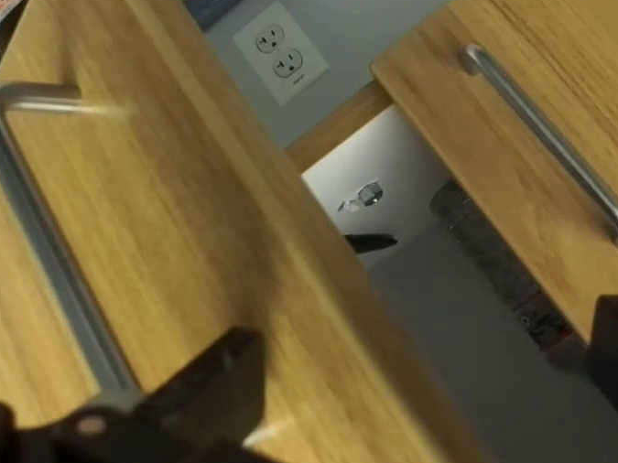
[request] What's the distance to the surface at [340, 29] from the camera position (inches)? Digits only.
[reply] 28.9
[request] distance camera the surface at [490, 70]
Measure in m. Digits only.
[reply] 0.281
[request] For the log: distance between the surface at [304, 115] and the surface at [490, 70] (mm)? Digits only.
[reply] 459
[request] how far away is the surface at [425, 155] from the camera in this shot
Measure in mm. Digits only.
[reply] 445
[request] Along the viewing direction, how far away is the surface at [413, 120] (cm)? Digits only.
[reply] 32.0
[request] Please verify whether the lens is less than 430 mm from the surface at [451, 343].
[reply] no
